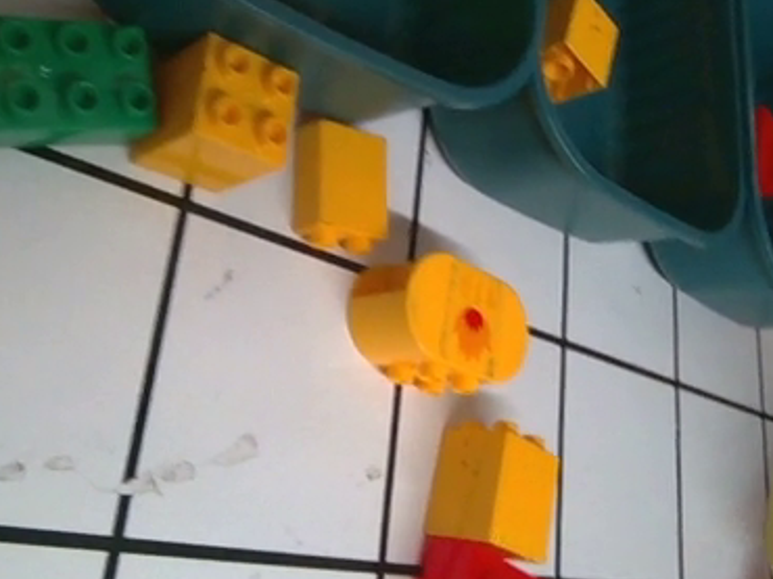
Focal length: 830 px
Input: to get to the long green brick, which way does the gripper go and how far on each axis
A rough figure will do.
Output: 9 cm to the left, 0 cm up and 14 cm forward, gripper frame.
